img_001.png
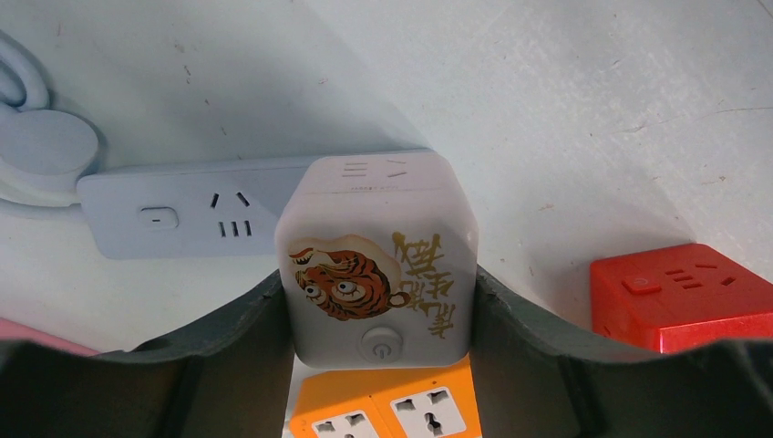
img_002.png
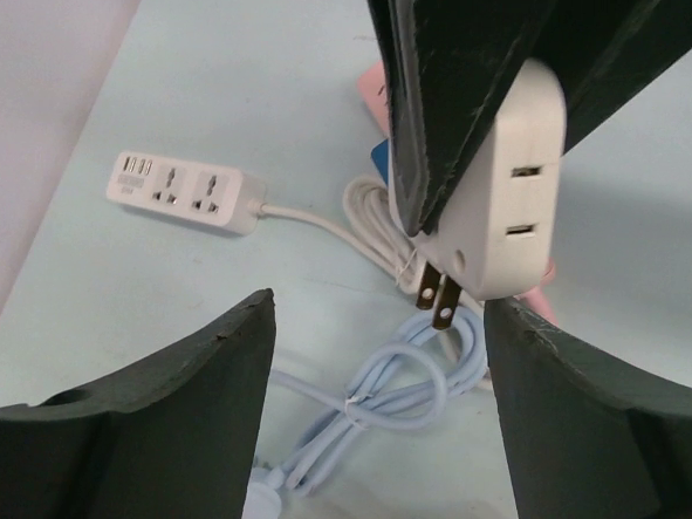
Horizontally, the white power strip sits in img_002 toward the left.
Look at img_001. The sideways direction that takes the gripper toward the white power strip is left.
